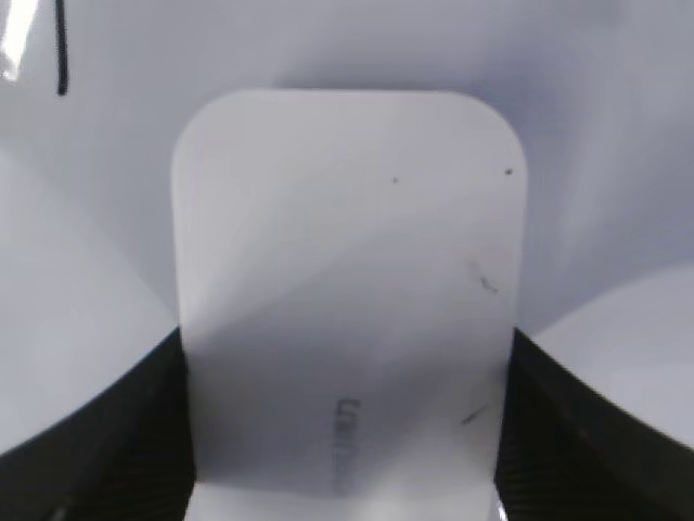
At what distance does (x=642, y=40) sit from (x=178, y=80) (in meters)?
0.095

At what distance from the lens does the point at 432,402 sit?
0.100 meters

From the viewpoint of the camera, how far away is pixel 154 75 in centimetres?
11.4

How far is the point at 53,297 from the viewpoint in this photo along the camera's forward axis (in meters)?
0.134

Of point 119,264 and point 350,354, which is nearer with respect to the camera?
point 350,354

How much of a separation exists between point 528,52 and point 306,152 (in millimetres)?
50

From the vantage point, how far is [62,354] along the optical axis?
0.460ft

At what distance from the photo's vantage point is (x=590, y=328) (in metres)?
0.130

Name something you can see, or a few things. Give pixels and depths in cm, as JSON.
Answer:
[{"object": "white block", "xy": [347, 293], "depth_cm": 9.7}]

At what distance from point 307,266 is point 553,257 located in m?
0.061

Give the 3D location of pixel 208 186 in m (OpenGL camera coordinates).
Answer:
(-0.025, 0.010, -0.094)

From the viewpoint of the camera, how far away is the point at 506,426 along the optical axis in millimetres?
99

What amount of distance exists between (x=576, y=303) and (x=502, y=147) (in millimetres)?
55

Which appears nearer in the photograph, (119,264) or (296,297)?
(296,297)

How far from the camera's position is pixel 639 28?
10.5 cm

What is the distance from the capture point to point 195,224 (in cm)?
9.5

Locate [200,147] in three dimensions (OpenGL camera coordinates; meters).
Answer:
(-0.026, 0.016, -0.093)
